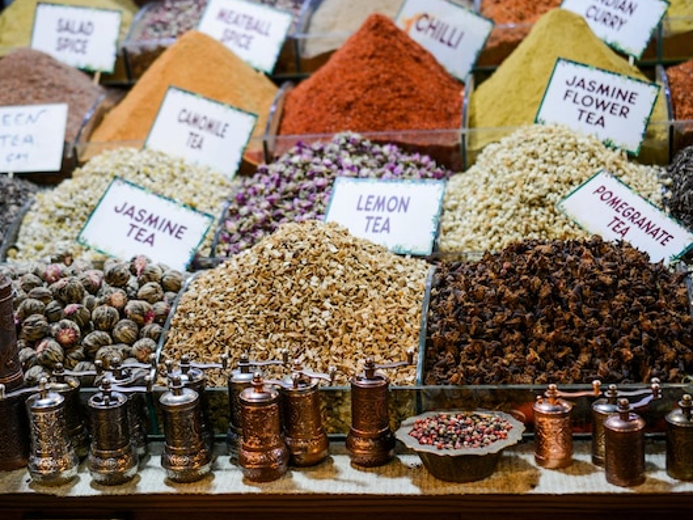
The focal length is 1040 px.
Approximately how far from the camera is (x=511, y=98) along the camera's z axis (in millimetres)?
3210

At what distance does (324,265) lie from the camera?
90.5 inches

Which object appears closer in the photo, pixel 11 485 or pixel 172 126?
pixel 11 485

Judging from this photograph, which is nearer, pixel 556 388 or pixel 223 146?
pixel 556 388

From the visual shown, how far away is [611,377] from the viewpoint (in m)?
2.00

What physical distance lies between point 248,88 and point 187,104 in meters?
0.31

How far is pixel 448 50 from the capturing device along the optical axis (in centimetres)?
359

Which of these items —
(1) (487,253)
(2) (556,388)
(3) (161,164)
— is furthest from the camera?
(3) (161,164)

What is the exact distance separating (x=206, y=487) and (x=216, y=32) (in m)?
2.29

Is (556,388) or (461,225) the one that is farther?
(461,225)

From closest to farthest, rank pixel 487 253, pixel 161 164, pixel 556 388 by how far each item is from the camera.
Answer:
1. pixel 556 388
2. pixel 487 253
3. pixel 161 164

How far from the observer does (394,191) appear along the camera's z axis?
2.75 m

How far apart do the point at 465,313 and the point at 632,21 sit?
1.70m

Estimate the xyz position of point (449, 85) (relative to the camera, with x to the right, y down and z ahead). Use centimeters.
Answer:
(34, -58, 345)

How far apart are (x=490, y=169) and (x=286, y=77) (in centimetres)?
118

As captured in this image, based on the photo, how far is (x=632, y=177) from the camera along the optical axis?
2770 mm

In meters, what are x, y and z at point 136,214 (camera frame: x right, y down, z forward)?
(-0.55, -0.12, 2.74)

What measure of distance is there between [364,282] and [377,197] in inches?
19.3

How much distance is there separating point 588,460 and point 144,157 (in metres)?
1.76

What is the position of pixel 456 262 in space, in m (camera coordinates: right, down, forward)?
(0.26, 0.01, 2.44)

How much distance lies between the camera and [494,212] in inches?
106

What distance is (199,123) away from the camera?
3250 millimetres

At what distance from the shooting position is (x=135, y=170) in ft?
10.1
